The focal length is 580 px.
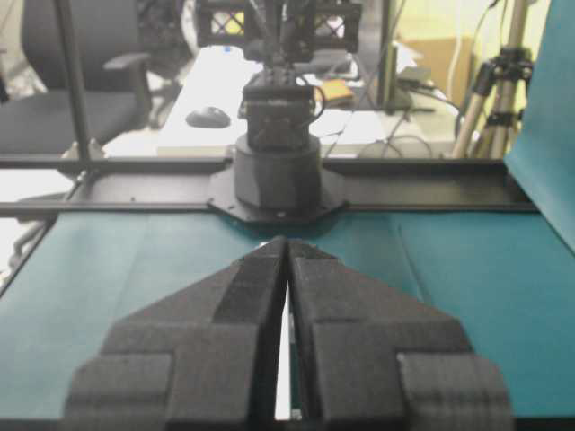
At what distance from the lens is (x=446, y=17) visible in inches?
96.89

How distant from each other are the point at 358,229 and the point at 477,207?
15.3 centimetres

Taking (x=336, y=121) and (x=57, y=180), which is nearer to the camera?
(x=57, y=180)

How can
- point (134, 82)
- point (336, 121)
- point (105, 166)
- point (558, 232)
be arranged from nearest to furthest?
point (558, 232) → point (105, 166) → point (336, 121) → point (134, 82)

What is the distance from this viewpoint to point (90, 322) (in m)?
0.517

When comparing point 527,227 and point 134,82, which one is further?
point 134,82

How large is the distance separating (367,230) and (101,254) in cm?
28.5

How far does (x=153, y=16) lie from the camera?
106.54 inches

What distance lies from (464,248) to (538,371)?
0.596 ft

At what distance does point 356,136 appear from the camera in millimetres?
1054

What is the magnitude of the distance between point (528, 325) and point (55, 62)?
1687mm

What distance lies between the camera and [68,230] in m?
0.656

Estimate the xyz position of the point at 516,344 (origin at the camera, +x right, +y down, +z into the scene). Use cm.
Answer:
(19.0, 9.9, 47.8)

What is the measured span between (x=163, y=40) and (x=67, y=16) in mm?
2162

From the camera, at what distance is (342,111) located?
3.840ft

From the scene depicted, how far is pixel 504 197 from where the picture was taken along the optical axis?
2.366 ft

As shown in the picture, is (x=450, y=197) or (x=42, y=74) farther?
(x=42, y=74)

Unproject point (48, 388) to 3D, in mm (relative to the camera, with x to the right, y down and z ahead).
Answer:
(-181, 127, 449)

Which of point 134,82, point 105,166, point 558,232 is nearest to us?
point 558,232

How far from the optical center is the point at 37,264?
0.599 metres

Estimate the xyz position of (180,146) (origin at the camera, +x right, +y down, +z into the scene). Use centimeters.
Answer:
(-17.4, -13.0, 98.0)

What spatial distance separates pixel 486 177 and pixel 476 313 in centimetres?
31.0

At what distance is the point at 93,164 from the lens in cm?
80.5
